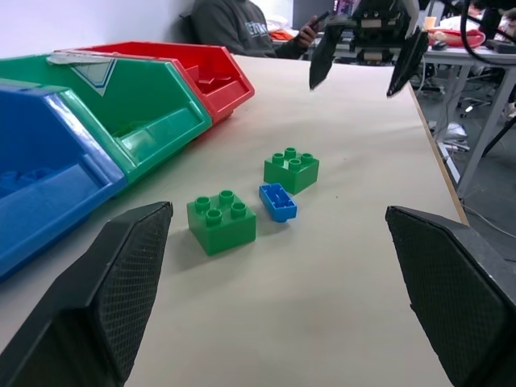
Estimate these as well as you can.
please estimate depth for the green block seen at (221, 222)
Report lengths in cm. Answer in a sentence.
It's roughly 18.1 centimetres from the lens.
Quick check: width of the green block seen at (221, 222) in cm? Tell me briefly.
Something like 4.0 centimetres.
